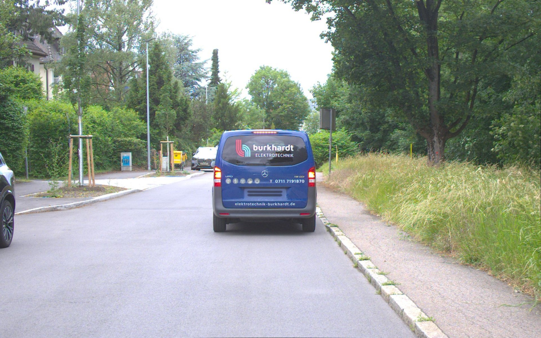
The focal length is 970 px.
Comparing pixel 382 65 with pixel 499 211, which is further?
pixel 382 65

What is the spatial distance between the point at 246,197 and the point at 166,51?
4879 cm

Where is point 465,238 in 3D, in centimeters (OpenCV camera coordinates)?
(258, 95, 1264)

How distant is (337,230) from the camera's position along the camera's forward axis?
1758 cm

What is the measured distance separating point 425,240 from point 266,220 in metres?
2.85

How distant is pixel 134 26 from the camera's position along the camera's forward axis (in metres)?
74.0

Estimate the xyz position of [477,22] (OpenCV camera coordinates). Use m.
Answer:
(7.81, -5.30, 36.10)

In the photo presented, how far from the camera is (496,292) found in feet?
32.0

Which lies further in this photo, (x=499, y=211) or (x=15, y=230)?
(x=15, y=230)

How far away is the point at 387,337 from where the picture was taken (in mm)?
7845

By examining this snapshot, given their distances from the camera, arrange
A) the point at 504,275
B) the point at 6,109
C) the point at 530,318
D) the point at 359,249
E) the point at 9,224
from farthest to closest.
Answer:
the point at 6,109 > the point at 9,224 > the point at 359,249 > the point at 504,275 > the point at 530,318

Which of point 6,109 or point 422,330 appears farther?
point 6,109

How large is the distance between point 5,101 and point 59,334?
101 ft

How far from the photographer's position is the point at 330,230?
17.9 meters

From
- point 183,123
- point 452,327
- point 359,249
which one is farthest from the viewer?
point 183,123

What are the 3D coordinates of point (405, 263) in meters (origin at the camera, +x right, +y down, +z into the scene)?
(1.71, 1.22, 12.10)

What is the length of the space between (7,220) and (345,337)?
8271mm

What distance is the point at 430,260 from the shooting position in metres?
12.5

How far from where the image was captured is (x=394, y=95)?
126 ft

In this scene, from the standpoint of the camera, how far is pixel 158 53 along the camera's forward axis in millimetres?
63805

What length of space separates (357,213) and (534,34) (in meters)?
19.7

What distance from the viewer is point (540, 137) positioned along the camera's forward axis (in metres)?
40.0

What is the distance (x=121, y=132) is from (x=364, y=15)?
22.7 m
